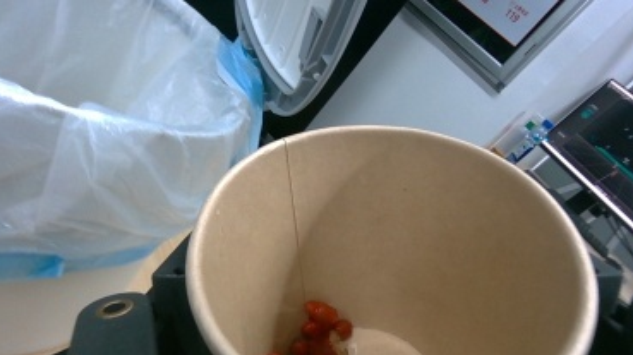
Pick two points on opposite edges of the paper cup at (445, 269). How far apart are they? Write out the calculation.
Real span ≈ 7.4 cm
Opposite edges: (186, 269), (592, 269)
Span in pixels = 592 − 186 = 406 px
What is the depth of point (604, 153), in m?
1.524
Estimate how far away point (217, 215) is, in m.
0.078
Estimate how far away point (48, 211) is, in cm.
15.4
